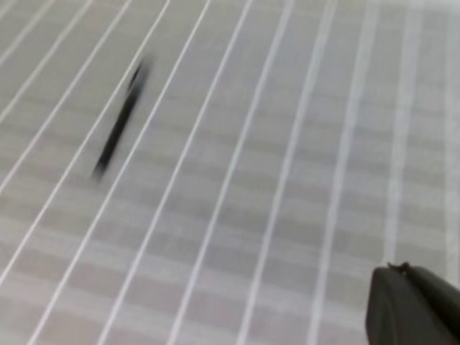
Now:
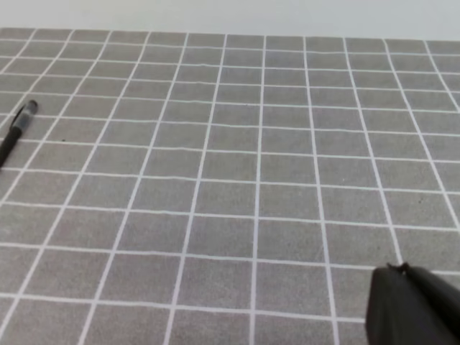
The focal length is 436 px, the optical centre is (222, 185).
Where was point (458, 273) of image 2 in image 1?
out of view
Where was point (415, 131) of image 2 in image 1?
out of view
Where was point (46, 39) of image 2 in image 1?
out of view
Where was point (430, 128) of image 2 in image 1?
out of view
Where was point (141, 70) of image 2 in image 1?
[239, 40]
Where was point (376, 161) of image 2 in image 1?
out of view
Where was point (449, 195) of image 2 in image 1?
out of view
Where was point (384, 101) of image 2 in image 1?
out of view
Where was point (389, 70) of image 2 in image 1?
out of view
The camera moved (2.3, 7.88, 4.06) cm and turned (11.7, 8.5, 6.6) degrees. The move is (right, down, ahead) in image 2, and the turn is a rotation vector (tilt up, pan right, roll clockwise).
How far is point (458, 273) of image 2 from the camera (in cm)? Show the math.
In image 1: out of view, so can't triangulate
Estimated depth: about 32.3 cm
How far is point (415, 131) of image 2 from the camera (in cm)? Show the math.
In image 1: out of view, so can't triangulate
Estimated depth: about 45.9 cm
